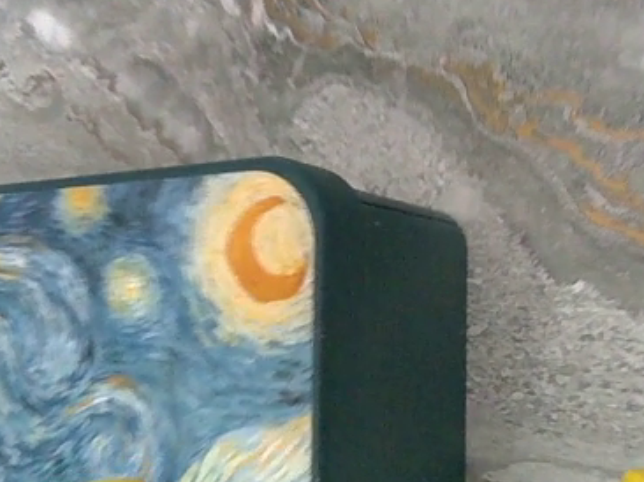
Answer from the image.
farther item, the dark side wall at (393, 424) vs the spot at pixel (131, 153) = spot at pixel (131, 153)
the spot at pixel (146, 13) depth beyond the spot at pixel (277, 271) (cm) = 13.4
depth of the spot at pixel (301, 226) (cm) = 12.7
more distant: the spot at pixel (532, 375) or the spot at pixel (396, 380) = spot at pixel (532, 375)
